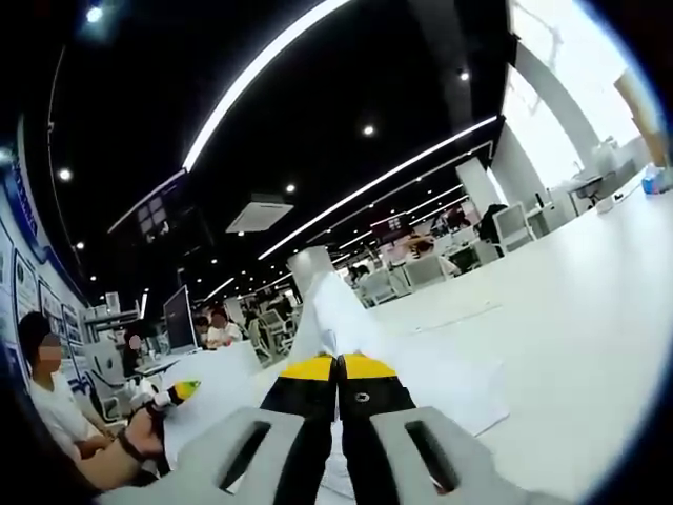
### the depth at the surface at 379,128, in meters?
2.96 m

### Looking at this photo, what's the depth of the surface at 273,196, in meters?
3.53 m

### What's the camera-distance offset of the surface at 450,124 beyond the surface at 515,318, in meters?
2.89 m

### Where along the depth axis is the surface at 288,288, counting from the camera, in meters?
5.16 m

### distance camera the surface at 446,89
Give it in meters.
2.28 m

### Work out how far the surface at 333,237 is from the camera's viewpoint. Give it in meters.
5.77 m

